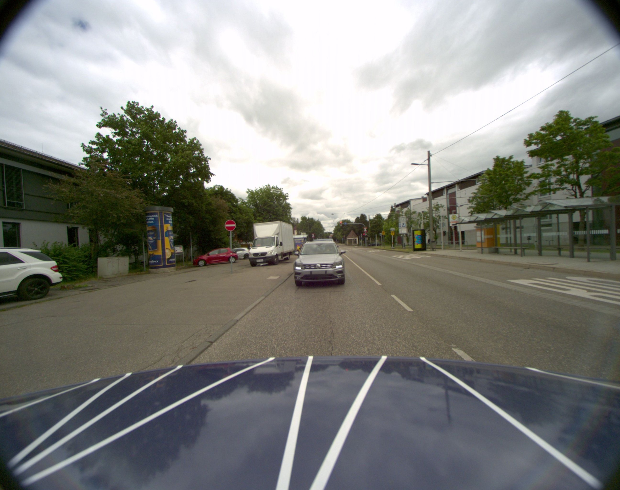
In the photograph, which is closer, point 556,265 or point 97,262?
point 556,265

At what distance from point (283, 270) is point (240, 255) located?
43.6ft

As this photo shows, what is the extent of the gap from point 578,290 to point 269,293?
364 inches

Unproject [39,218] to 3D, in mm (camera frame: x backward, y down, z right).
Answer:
(-13803, -1820, -17226)

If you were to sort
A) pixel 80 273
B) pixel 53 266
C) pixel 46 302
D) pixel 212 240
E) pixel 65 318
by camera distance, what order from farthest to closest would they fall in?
1. pixel 212 240
2. pixel 80 273
3. pixel 53 266
4. pixel 46 302
5. pixel 65 318

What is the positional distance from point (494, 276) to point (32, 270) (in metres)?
17.1

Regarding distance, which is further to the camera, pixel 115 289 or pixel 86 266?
pixel 86 266

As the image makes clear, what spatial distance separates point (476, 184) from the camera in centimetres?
3373

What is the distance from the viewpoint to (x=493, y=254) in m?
15.0

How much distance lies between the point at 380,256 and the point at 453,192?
26.0m

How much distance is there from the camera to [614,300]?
5.32 metres

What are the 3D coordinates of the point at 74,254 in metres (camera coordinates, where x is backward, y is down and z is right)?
(-11.16, 0.39, -12.12)

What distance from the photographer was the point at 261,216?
183 feet

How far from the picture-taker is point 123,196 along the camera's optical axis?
11.7 meters

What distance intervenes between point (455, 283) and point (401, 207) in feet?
178

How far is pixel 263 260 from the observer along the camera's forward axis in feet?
50.5

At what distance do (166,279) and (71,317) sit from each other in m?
6.55

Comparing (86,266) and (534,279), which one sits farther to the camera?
(86,266)

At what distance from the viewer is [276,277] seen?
1066cm

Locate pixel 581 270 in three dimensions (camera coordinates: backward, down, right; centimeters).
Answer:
(-809, 85, 1002)

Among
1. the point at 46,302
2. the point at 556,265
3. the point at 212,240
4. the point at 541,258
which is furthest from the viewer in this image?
the point at 212,240

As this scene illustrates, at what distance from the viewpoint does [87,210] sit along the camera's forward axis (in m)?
13.4

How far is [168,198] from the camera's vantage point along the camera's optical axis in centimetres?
1931
